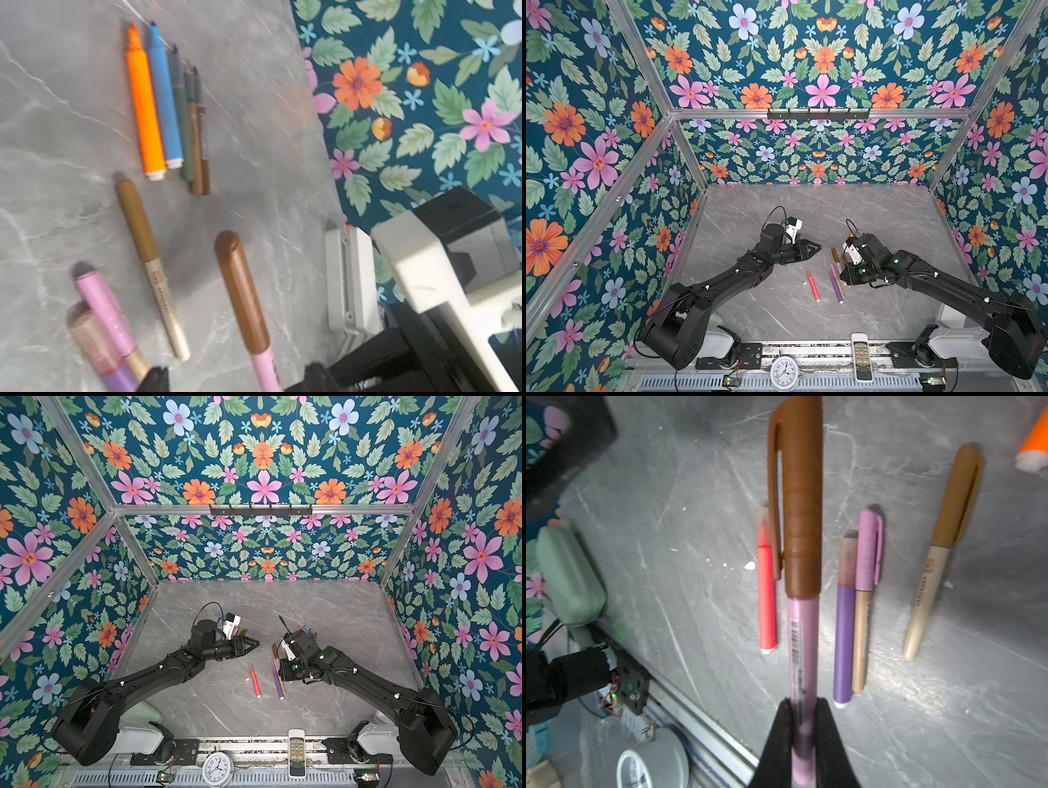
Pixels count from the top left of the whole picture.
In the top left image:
remaining fingertip advance to the brown cap at (242, 294), in m? Tell me briefly.
Around 0.063 m forward.
Estimate how far the brown cap at (242, 294) sits to the left or right of the gripper tips. [m] Answer in a sentence.
My estimate is 0.003 m to the right.
